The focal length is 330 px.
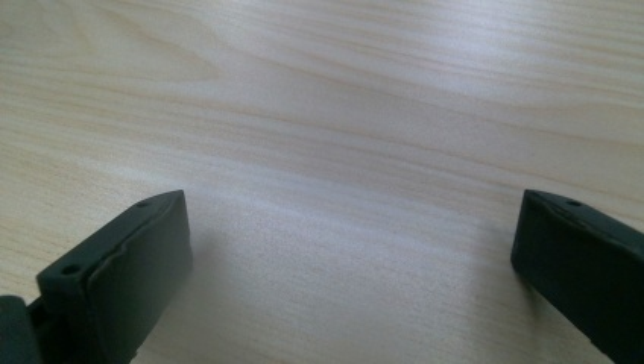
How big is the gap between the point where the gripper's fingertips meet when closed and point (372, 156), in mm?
17

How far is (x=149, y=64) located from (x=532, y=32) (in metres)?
0.161

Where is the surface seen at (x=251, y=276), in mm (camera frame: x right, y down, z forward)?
(-20, 28, 95)

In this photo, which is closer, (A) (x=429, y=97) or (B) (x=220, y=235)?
(B) (x=220, y=235)

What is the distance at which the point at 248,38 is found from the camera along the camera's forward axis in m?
0.139

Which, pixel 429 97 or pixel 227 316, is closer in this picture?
pixel 227 316

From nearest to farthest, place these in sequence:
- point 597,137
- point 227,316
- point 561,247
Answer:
point 561,247
point 227,316
point 597,137

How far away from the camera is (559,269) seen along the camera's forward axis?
72 millimetres

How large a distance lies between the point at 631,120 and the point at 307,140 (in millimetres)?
119

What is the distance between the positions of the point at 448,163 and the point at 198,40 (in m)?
0.112

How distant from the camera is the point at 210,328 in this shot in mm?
89

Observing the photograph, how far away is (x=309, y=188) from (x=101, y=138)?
0.253 ft

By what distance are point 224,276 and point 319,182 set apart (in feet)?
0.134

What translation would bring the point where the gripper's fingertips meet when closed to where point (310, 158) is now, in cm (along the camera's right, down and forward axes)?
(-1.3, -1.4, 0.0)

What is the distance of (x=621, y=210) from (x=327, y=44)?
0.390 ft

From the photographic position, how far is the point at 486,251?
99mm

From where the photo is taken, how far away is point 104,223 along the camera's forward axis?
0.337ft

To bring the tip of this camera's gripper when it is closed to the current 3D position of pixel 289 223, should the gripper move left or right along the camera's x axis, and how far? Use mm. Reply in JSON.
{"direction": "left", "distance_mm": 19}

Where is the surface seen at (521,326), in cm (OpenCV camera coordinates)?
(5.5, 4.0, 8.9)

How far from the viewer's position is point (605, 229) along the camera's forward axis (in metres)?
0.063

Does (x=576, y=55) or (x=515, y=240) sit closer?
(x=515, y=240)

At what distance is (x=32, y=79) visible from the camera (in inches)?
5.08

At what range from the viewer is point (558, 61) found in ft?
0.437

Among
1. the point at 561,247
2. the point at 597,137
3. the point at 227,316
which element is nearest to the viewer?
the point at 561,247

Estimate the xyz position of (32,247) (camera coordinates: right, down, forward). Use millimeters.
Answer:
(-87, 20, 99)

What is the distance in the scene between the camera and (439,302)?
0.303 ft

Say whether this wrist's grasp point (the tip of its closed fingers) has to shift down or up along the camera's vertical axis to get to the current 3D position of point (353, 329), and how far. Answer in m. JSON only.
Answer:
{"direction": "down", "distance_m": 0.034}
